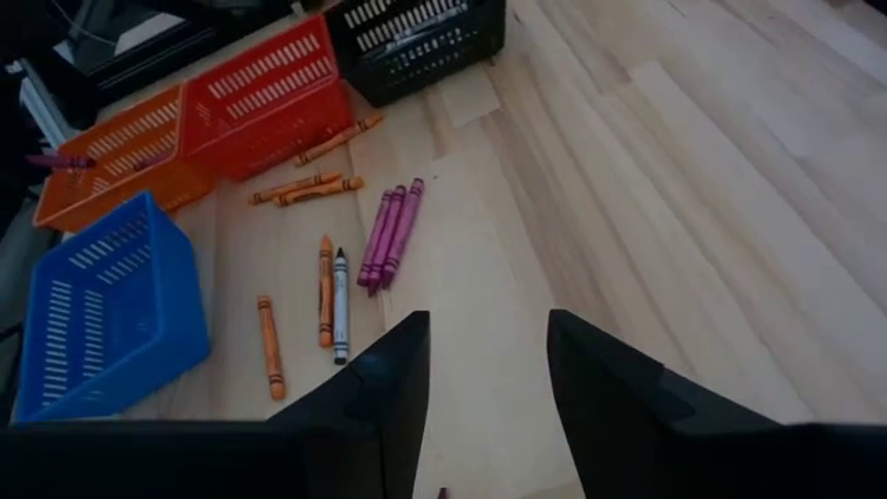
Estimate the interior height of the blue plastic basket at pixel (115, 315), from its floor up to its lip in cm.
approx. 5.4 centimeters

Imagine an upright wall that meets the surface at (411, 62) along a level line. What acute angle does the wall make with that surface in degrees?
approx. 7°

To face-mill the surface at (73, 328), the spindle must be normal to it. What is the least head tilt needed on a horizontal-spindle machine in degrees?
approx. 10°

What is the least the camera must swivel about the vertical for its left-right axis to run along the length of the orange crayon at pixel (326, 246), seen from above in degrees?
approx. 81°

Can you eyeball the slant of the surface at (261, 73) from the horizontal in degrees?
approx. 78°

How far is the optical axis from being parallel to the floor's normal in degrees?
approx. 35°

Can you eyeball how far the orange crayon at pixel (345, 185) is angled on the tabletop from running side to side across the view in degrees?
approx. 2°

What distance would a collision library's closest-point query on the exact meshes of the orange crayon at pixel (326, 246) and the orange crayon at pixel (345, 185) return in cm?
approx. 4.5 centimeters

